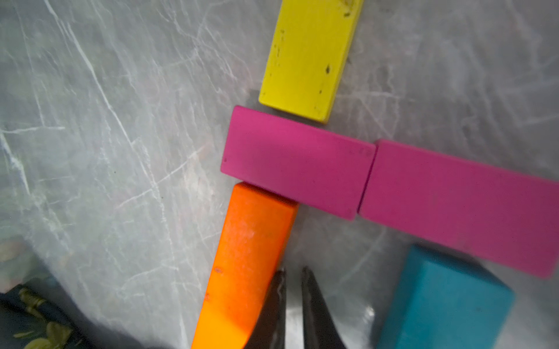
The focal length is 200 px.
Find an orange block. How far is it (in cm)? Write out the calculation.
Position in the image: (248, 265)
Endpoints: (213, 264), (271, 280)
Size in the image = √((271 - 213)² + (280 - 264)²) = 60 px
Actual size ≈ 2.8 cm
Depth = focal length × actual size / size in the image = 200 × 2.8 / 60 = 9.3 cm
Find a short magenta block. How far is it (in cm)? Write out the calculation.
Position in the image: (296, 163)
Endpoints: (226, 142), (365, 183)
Size in the image = √((365 - 226)² + (183 - 142)²) = 145 px
Actual size ≈ 5.8 cm
Depth = focal length × actual size / size in the image = 200 × 5.8 / 145 = 8.0 cm
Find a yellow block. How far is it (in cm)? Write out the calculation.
Position in the image: (309, 57)
Endpoints: (272, 41), (345, 62)
Size in the image = √((345 - 272)² + (62 - 41)²) = 76 px
Actual size ≈ 2.9 cm
Depth = focal length × actual size / size in the image = 200 × 2.9 / 76 = 7.6 cm
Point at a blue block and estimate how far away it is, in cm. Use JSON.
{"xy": [444, 301], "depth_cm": 7.0}
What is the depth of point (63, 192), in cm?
13.2
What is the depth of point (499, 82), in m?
0.072
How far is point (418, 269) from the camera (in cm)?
7.3
